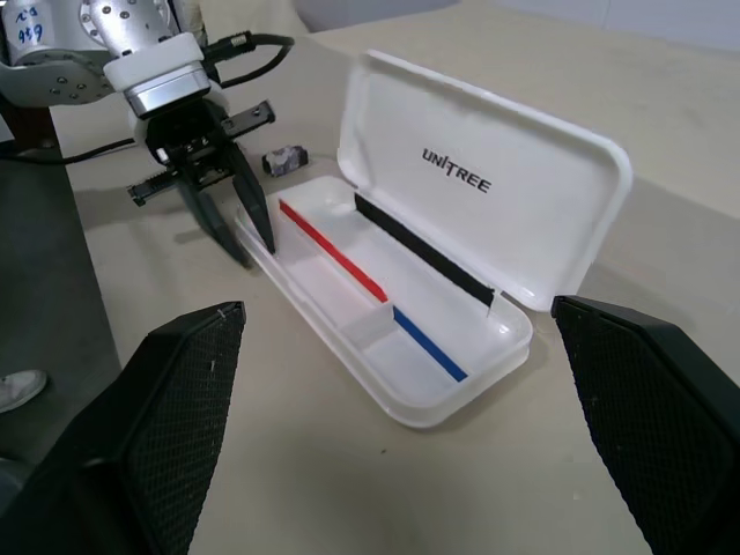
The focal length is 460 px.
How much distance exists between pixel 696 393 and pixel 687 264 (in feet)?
0.944

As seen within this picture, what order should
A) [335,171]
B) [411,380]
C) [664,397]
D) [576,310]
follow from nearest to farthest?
[664,397], [576,310], [411,380], [335,171]

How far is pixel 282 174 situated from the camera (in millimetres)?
404

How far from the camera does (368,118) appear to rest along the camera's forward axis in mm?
320

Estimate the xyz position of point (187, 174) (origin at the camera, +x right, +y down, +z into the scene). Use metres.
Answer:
(-0.118, -0.069, 0.302)

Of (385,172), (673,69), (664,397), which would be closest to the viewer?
(664,397)

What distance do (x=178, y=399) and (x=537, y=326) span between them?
224mm

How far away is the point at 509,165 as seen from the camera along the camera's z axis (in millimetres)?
244

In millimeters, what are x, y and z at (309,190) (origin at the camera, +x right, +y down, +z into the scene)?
(-42, -66, 345)

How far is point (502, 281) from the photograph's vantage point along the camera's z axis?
0.858 feet

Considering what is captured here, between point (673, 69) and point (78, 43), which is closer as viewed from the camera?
point (78, 43)

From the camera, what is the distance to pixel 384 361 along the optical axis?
23.1 centimetres

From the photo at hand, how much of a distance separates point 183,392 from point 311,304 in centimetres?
18.3

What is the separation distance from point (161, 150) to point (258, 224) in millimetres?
79

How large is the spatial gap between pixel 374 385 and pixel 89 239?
257mm

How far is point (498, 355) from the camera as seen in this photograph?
0.225 metres

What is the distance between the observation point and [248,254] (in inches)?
12.49

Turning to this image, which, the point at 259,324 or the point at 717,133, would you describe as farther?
the point at 717,133

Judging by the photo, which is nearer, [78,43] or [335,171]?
[78,43]

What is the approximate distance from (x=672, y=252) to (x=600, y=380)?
10.99 inches

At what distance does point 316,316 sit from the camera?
252mm

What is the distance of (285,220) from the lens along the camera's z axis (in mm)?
338

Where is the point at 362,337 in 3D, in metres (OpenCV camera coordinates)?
(-0.001, 0.032, 0.241)
